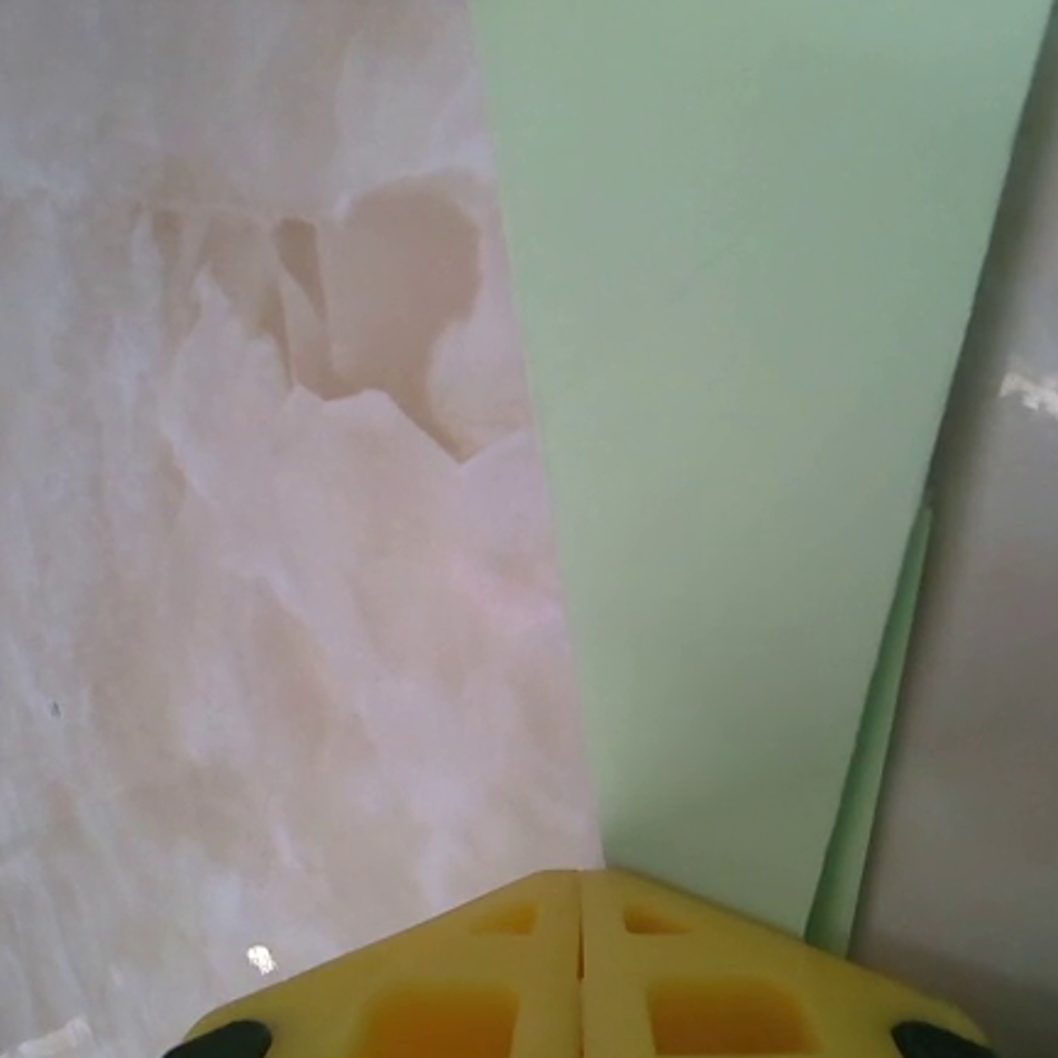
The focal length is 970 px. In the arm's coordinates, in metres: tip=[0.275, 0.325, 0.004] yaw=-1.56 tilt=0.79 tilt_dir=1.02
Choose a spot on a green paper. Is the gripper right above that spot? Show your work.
Green paper: pixel (756, 155)
Going straight down, the gripper lands at: (592, 920)
Gap right in the picture ≈ 0.020 m
Gap up in the picture ≈ 0.068 m
Picture right, in the arm's axes = (cos(yaw), sin(yaw)) = (cos(-1.56), sin(-1.56)) = (0.011, -1.000)
Picture up, in the arm's axes = (-sin(yaw), cos(yaw)) = (1.000, 0.011)
Move = gap right × picture right + gap up × picture up = 0.020 × (0.011, -1.000) + 0.068 × (1.000, 0.011) = (0.068, -0.019) m
Goal = tip + move = (0.275, 0.325) + (0.068, -0.019) = (0.343, 0.306) m
Distance to move = √(0.068² + (-0.019)²) = 0.071 m
Lined up (within 0.02 m)? 0.071 ≥ 0.02, so no
